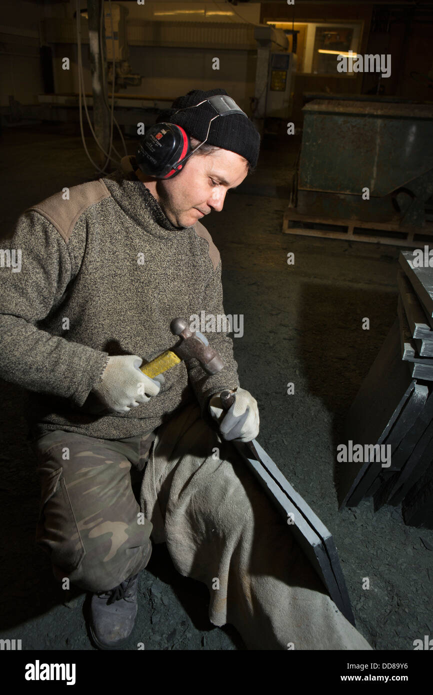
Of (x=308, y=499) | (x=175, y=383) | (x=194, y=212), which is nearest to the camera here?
(x=194, y=212)

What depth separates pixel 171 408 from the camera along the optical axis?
67.1 inches

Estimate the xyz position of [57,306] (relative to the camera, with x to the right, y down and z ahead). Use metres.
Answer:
(-0.51, -0.13, 1.44)

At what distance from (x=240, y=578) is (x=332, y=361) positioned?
1905mm

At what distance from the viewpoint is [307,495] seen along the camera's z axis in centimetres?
210

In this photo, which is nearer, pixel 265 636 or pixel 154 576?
pixel 265 636

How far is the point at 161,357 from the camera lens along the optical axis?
4.47ft

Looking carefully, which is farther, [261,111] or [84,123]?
[84,123]

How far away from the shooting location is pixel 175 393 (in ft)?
5.55

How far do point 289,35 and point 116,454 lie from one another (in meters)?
14.8

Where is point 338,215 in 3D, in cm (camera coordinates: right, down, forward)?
(144, -156, 527)

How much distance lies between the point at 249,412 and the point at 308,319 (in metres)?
2.30

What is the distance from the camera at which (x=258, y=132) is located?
1.43 metres

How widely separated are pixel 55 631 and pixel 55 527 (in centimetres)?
47

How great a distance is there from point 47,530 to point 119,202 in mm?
1025

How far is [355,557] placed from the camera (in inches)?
72.2

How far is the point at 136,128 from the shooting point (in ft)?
34.5

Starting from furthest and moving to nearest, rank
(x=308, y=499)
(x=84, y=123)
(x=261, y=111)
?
(x=84, y=123) > (x=261, y=111) > (x=308, y=499)

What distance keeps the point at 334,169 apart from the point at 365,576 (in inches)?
176

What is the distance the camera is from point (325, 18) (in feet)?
42.6

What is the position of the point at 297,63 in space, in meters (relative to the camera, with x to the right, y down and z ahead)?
(2.49, -8.74, 13.76)

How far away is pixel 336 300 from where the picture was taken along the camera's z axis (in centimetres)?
397

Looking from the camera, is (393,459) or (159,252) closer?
(159,252)
